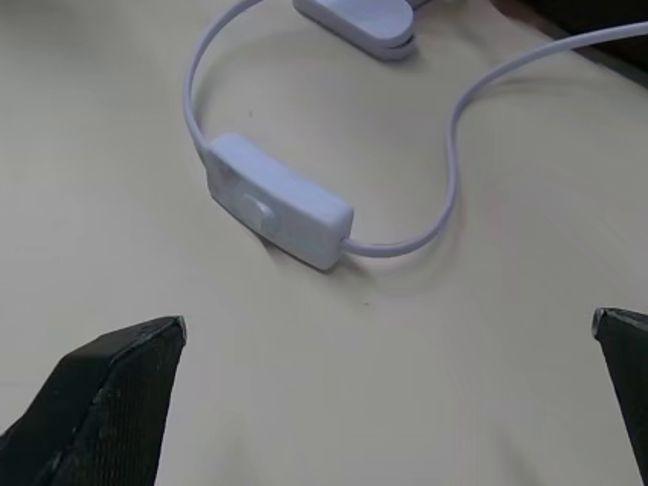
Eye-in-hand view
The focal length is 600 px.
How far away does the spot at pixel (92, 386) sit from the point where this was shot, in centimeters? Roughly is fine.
7 cm
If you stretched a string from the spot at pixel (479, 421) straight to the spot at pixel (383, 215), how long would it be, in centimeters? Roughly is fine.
9 cm
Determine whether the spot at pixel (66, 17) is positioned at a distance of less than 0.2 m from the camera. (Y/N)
N
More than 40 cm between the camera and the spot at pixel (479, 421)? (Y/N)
N
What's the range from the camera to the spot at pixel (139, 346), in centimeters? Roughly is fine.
8 cm
